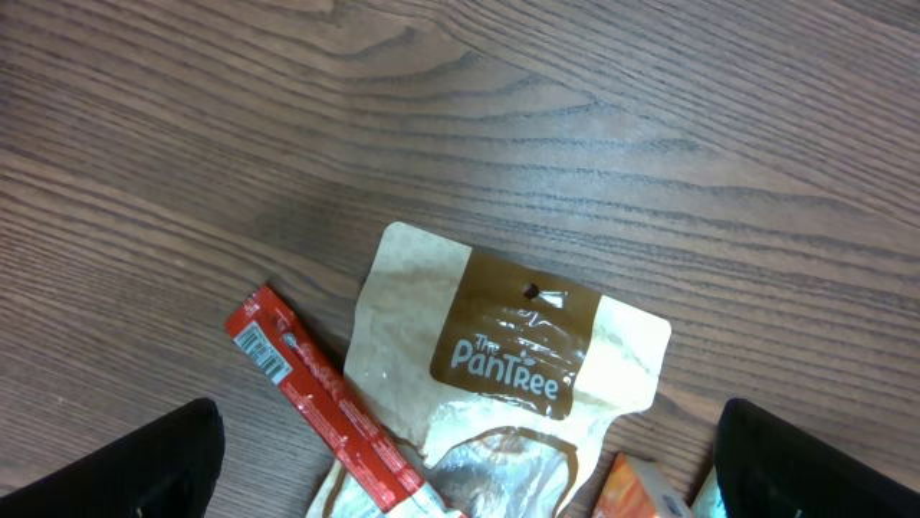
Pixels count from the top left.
<question>How far left or right should I steer the arm to line up with the slim red packet at 266,331?
Options: 4 in to the left | 4 in to the right</question>
<answer>4 in to the left</answer>
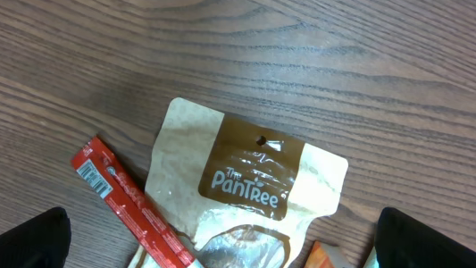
<question>How far left or right should I steer the arm to line up with the slim red packet at 96,165?
Options: 4 in to the left | 4 in to the right</question>
<answer>4 in to the left</answer>
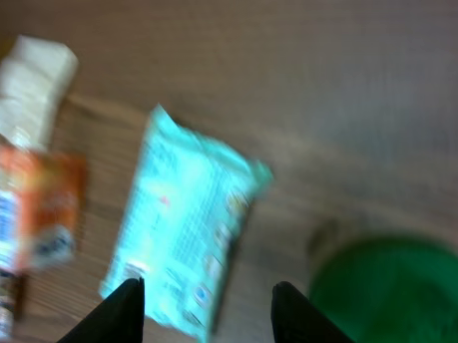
<question>How far left or right should I steer the arm to line up with the green container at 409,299?
Options: 4 in to the right | 4 in to the left</question>
<answer>4 in to the right</answer>
